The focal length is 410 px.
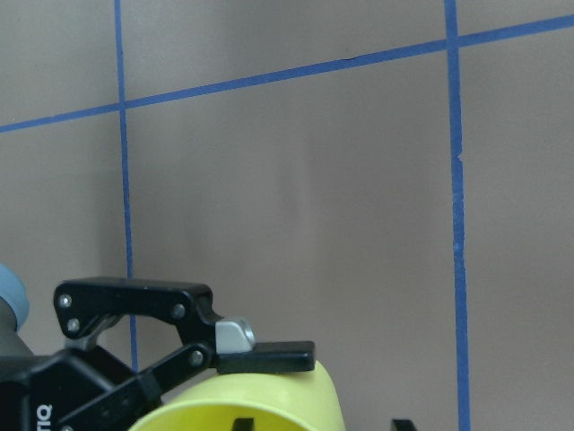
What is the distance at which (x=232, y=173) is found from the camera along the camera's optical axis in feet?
1.555

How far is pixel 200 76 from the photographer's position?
488 mm

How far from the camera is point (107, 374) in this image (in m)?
0.174

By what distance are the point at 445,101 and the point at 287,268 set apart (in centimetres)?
22.8

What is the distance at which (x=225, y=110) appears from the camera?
1.559ft

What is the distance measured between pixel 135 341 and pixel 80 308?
403 mm

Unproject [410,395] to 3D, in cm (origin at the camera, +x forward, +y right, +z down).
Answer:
(40.0, 11.9, 17.5)

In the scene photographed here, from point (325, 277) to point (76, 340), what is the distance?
0.934 feet

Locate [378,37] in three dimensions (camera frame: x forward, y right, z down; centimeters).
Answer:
(40.2, 8.8, -17.2)

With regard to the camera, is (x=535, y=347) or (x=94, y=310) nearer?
(x=94, y=310)

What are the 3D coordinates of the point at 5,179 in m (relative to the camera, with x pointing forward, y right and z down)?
(0.644, -0.439, -0.054)

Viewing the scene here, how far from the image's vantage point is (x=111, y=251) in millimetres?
556

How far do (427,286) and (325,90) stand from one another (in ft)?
0.721

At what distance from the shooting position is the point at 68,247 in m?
0.590

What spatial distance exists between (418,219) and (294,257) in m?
0.135

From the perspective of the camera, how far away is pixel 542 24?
0.346m

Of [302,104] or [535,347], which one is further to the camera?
[302,104]

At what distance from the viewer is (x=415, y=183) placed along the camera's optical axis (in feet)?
1.286

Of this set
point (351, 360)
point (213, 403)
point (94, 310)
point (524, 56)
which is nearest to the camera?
point (213, 403)

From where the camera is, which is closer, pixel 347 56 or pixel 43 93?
pixel 347 56

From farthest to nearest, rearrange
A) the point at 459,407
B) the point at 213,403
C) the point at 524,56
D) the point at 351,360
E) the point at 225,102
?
the point at 225,102 → the point at 351,360 → the point at 459,407 → the point at 524,56 → the point at 213,403

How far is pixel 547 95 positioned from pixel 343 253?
22.7 cm

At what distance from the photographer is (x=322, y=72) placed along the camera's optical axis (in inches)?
16.78
